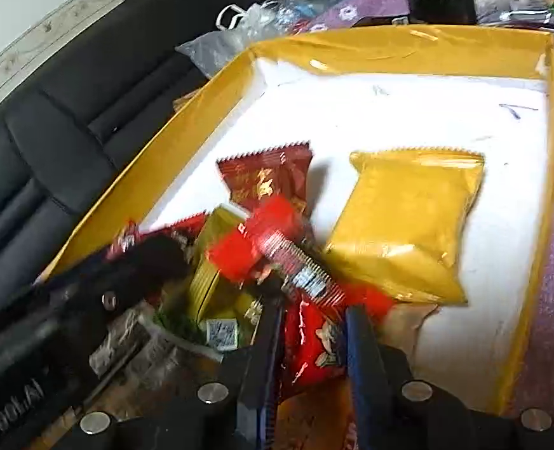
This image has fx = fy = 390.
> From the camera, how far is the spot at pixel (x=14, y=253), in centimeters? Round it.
about 86 centimeters
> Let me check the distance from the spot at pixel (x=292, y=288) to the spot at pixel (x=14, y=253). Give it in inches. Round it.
about 40 inches
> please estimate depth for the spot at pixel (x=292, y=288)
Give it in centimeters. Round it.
about 13 centimeters
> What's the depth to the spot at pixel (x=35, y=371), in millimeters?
about 67 millimeters
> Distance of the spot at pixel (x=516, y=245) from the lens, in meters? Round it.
about 0.14 meters
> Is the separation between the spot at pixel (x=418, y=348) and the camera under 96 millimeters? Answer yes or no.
no
